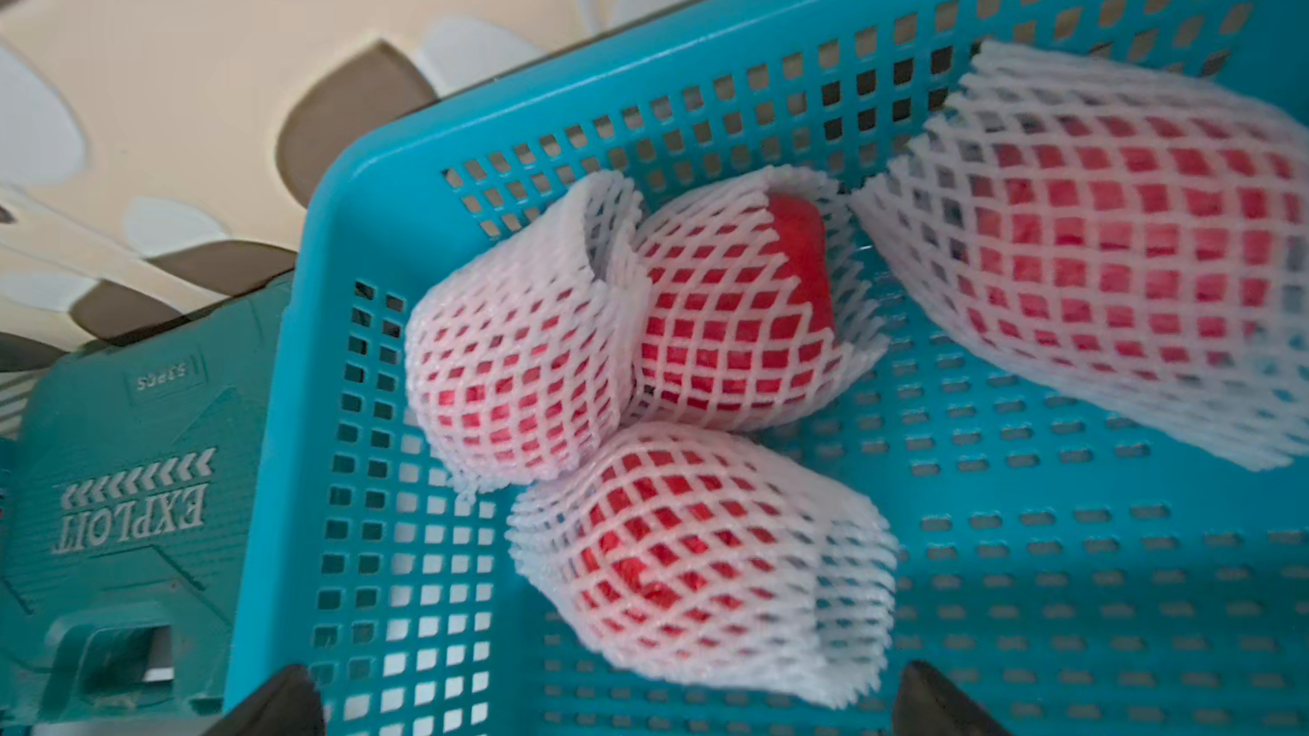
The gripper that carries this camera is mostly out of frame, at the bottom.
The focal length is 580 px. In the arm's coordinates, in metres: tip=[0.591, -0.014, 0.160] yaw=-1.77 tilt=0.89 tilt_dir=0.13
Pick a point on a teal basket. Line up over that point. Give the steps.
Teal basket: pixel (561, 92)
Where the gripper would land: (695, 664)
Offset right in the image ≈ -0.026 m
Offset up in the image ≈ 0.159 m
Image right, in the arm's axes = (cos(yaw), sin(yaw)) = (cos(-1.77), sin(-1.77)) = (-0.198, -0.980)
Image up, in the arm's axes = (-sin(yaw), cos(yaw)) = (0.980, -0.198)
Move = offset right · image right + offset up · image up = -0.026 · (-0.198, -0.980) + 0.159 · (0.980, -0.198) = (0.161, -0.006) m
New position = tip + move = (0.591, -0.014) + (0.161, -0.006) = (0.752, -0.020) m
Length of the move = √(0.161² + (-0.006)²) = 0.161 m
Lined up before the move (within 0.02 m)? 0.161 ≥ 0.02, so no
